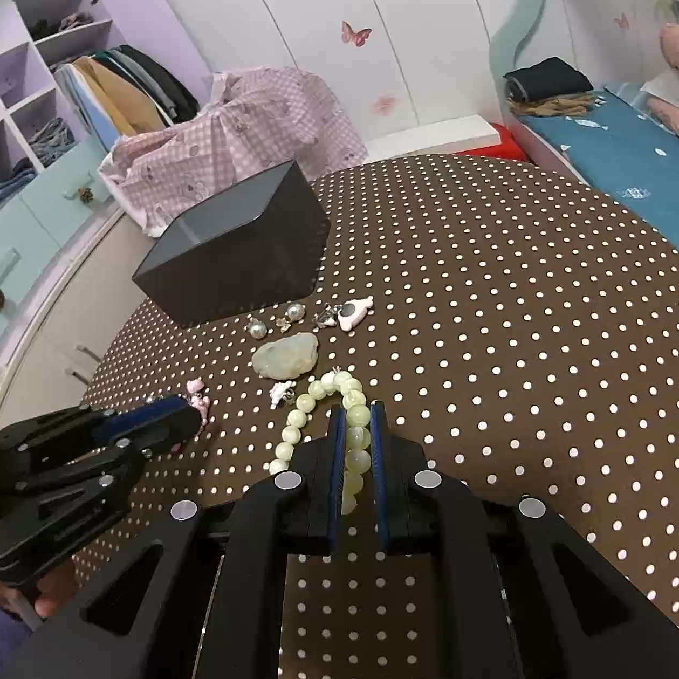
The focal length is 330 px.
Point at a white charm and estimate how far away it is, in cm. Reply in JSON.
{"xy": [353, 312], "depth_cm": 19.4}
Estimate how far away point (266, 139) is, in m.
0.75
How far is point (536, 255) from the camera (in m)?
0.17
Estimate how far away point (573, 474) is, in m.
0.10
